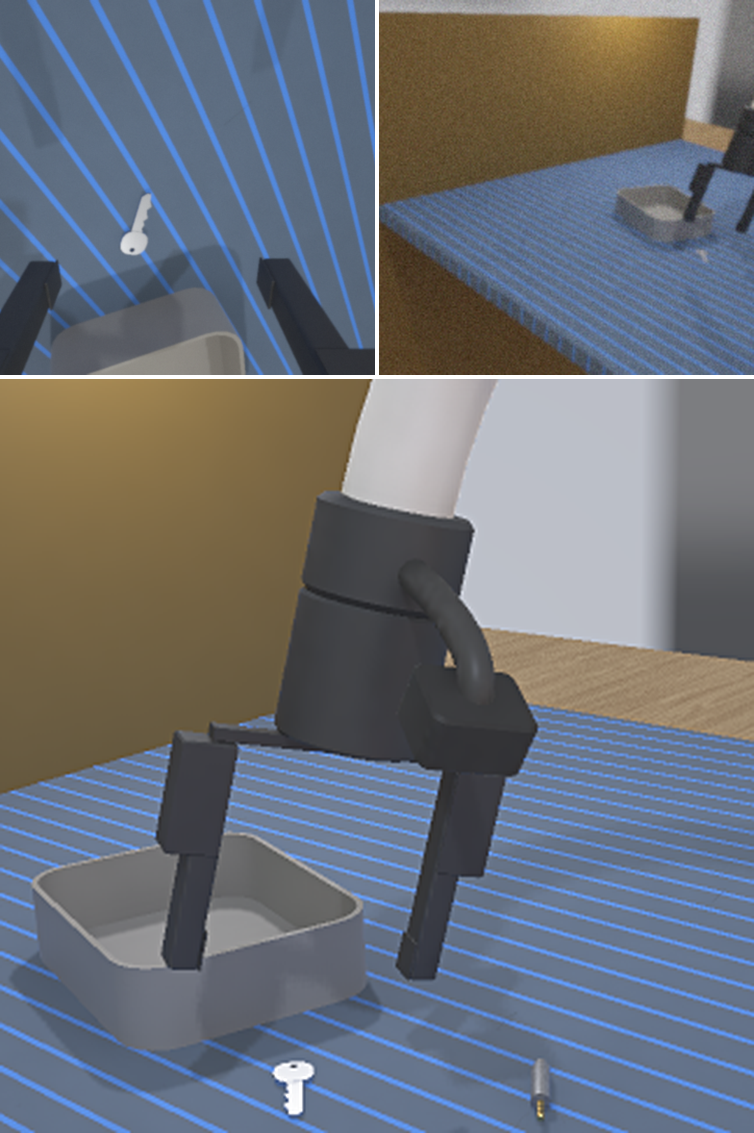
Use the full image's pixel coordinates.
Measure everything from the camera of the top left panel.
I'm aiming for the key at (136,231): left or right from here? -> left
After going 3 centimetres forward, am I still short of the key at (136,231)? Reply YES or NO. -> YES
